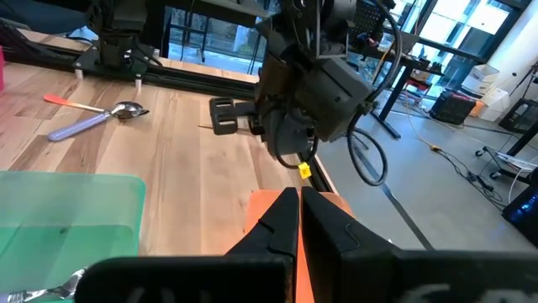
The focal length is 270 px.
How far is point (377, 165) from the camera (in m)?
2.41
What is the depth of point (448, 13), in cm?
413.9
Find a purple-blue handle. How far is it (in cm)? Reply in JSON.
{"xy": [64, 133], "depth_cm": 39.2}
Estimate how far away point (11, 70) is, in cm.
49.0
